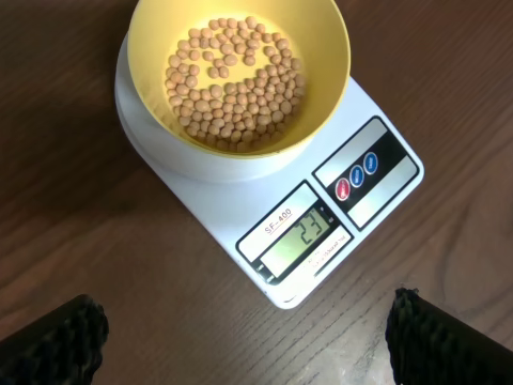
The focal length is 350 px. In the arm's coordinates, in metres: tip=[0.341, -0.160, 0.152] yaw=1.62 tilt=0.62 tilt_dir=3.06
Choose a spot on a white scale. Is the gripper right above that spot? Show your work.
White scale: pixel (331, 215)
Going straight down, the gripper lands at: (226, 274)
Offset right in the picture ≈ 0.073 m
Offset up in the picture ≈ 0.042 m
Picture right, in the arm's axes = (cos(yaw), sin(yaw)) = (cos(1.62), sin(1.62)) = (-0.049, 0.999)
Picture up, in the arm's axes = (-sin(yaw), cos(yaw)) = (-0.999, -0.049)
Move = offset right × picture right + offset up × picture up = 0.073 × (-0.049, 0.999) + 0.042 × (-0.999, -0.049) = (-0.046, 0.071) m
New position = tip + move = (0.341, -0.160) + (-0.046, 0.071) = (0.295, -0.089) m
Distance to move = √((-0.046)² + 0.071²) = 0.085 m
Lined up (within 0.02 m)? 0.085 ≥ 0.02, so no
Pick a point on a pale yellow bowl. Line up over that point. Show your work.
Pale yellow bowl: pixel (236, 75)
Going straight down, the gripper lands at: (226, 274)
Offset right in the picture ≈ 0.002 m
Offset up in the picture ≈ 0.131 m
Picture right, in the arm's axes = (cos(yaw), sin(yaw)) = (cos(1.62), sin(1.62)) = (-0.049, 0.999)
Picture up, in the arm's axes = (-sin(yaw), cos(yaw)) = (-0.999, -0.049)
Move = offset right × picture right + offset up × picture up = 0.002 × (-0.049, 0.999) + 0.131 × (-0.999, -0.049) = (-0.131, -0.004) m
New position = tip + move = (0.341, -0.160) + (-0.131, -0.004) = (0.210, -0.164) m
Distance to move = √((-0.131)² + (-0.004)²) = 0.131 m
Lined up before moving (within 0.02 m)? 0.131 ≥ 0.02, so no
